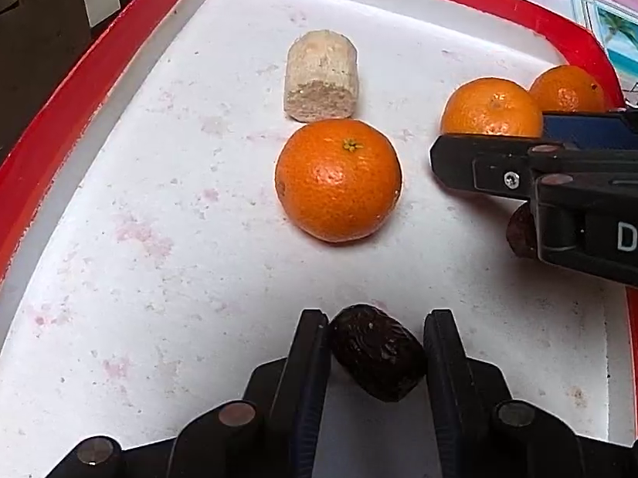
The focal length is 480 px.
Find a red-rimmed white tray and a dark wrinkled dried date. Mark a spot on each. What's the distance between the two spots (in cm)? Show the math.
Red-rimmed white tray: pixel (126, 268), depth ≈ 12.9 cm
Dark wrinkled dried date: pixel (370, 344), depth ≈ 11.6 cm
Gap in the image plane ≈ 7.6 cm
Depth gap = 12.9 − 11.6 = 1.3 cm
Distance = √(gap in the image plane² + depth gap²) = √(7.6² + 1.3²) = 7.7 cm
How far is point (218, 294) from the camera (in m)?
0.13
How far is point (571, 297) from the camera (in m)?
0.16
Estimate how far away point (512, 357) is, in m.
0.14
